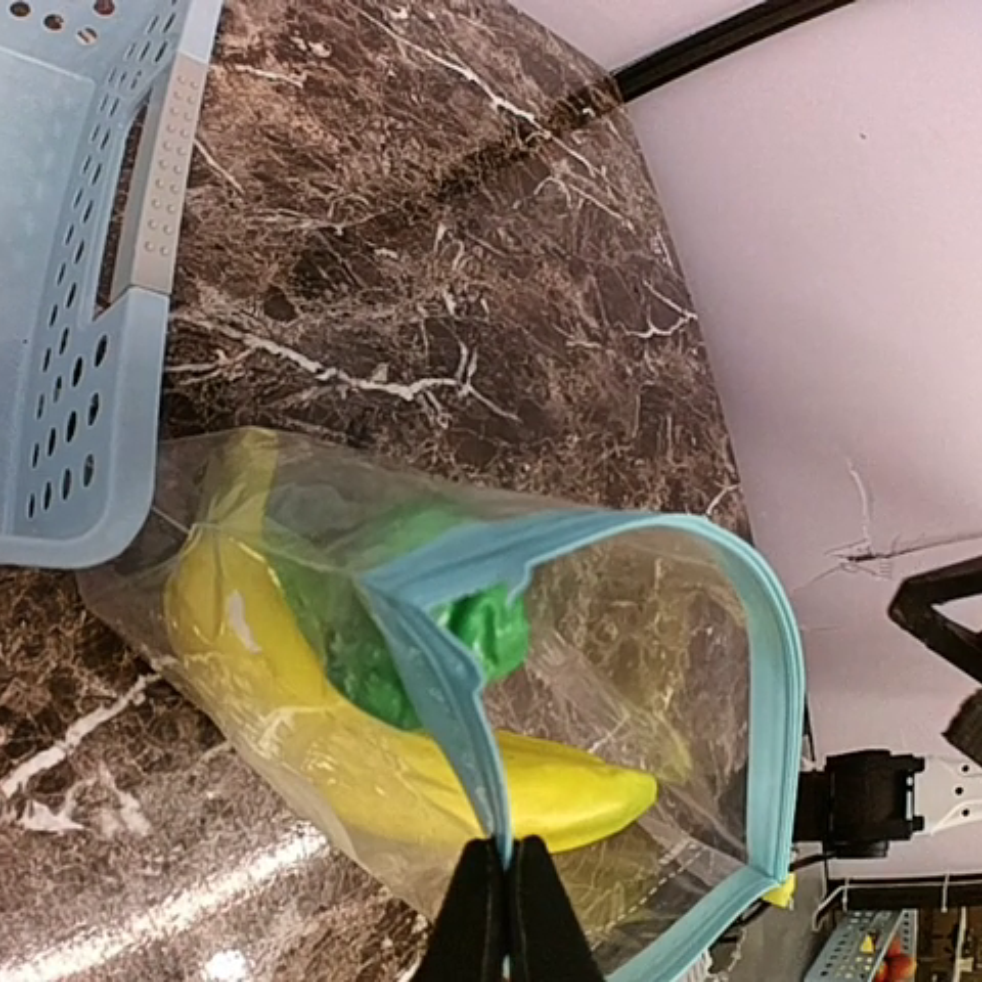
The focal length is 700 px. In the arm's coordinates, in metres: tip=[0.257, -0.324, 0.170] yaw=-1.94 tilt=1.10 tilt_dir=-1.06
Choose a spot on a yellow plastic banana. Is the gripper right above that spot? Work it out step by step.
Yellow plastic banana: at (387, 782)
Going straight down, the gripper lands at: (114, 776)
Error right in the picture ~ 0.020 m
Error up in the picture ~ 0.009 m
Picture right, in the arm's axes = (cos(yaw), sin(yaw)) = (cos(-1.94), sin(-1.94)) = (-0.361, -0.933)
Picture up, in the arm's axes = (-sin(yaw), cos(yaw)) = (0.933, -0.361)
Move = error right * picture right + error up * picture up = 0.020 * (-0.361, -0.933) + 0.009 * (0.933, -0.361) = (0.001, -0.022) m
Goal = tip + move = (0.257, -0.324) + (0.001, -0.022) = (0.258, -0.346) m
Length of the move = sqrt(0.001**2 + (-0.022)**2) = 0.022 m
Lined up (within 0.02 m)? 0.022 >= 0.02, so no
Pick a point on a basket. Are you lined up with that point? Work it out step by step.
Basket: at (5, 387)
Going straight down, the gripper lands at: (114, 776)
Error right in the picture ~ -0.056 m
Error up in the picture ~ 0.114 m
Picture right, in the arm's axes = (cos(yaw), sin(yaw)) = (cos(-1.94), sin(-1.94)) = (-0.361, -0.933)
Picture up, in the arm's axes = (-sin(yaw), cos(yaw)) = (0.933, -0.361)
Move = error right * picture right + error up * picture up = -0.056 * (-0.361, -0.933) + 0.114 * (0.933, -0.361) = (0.127, 0.011) m
Goal = tip + move = (0.257, -0.324) + (0.127, 0.011) = (0.384, -0.313) m
Length of the move = sqrt(0.127**2 + 0.011**2) = 0.127 m
Lined up (within 0.02 m)? 0.127 >= 0.02, so no
